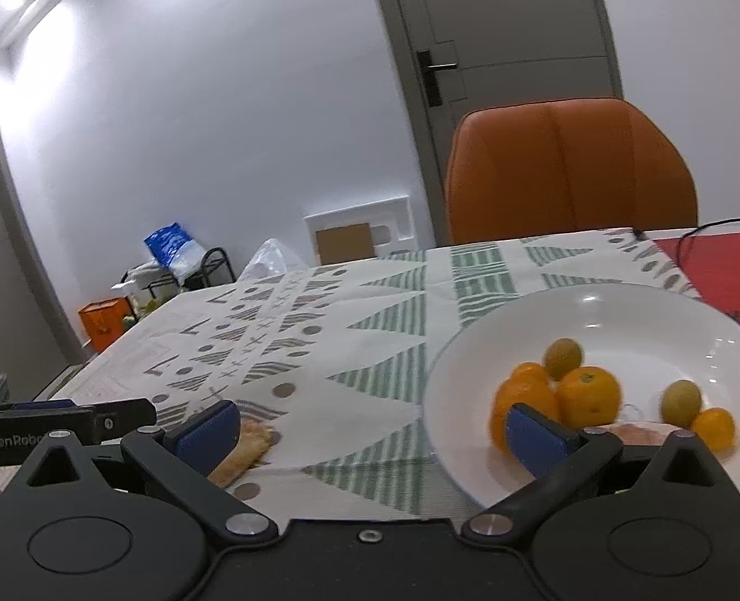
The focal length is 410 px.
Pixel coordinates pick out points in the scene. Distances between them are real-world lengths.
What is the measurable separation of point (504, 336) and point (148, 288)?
2211 mm

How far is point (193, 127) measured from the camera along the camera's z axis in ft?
5.654

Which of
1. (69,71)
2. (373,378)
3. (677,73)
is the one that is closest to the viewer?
(373,378)

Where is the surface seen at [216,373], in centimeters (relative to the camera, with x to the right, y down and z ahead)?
(-14.0, 6.6, 35.9)

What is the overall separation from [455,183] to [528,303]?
423 millimetres

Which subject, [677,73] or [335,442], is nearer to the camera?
[335,442]

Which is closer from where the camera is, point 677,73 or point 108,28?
point 677,73

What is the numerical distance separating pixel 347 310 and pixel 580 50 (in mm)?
1554

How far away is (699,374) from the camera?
19.4cm

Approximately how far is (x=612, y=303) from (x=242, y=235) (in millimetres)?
1871

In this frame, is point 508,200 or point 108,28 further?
point 108,28

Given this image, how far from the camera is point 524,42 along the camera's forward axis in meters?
1.305

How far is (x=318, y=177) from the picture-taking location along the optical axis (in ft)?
5.685

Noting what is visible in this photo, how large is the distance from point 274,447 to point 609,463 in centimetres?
23.3

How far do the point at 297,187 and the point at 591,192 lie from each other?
1353 millimetres

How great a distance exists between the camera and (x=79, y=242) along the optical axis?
2160 mm

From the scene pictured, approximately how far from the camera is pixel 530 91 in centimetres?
139.1

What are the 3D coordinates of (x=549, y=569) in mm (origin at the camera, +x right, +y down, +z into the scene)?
(24, 36, 44)

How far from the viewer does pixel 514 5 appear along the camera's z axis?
124.0 centimetres

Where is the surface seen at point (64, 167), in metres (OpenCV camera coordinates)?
(-1.865, -0.820, 1.937)

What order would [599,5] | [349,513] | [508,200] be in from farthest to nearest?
[599,5], [508,200], [349,513]

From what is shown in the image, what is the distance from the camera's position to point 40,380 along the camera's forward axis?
2.074 metres

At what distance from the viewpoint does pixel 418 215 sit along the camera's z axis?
1725mm
